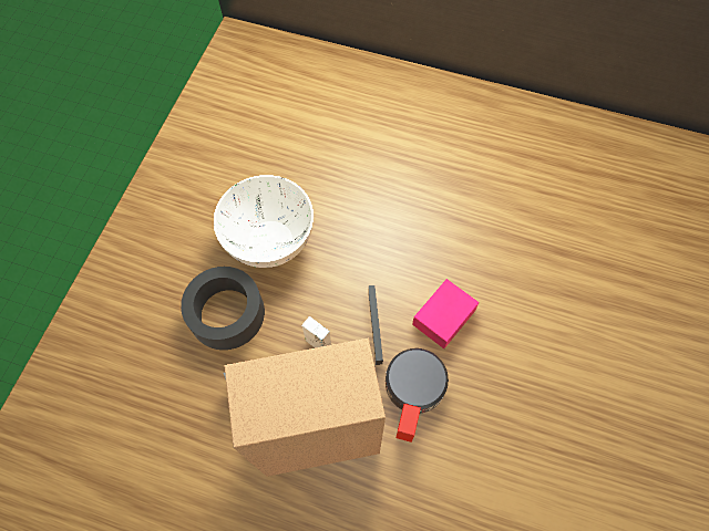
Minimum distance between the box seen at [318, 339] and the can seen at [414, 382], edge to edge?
8.8cm.

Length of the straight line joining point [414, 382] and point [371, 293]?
14.7cm.

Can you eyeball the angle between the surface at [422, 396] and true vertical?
90 deg.

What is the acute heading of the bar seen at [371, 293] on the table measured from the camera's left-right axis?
85 deg.

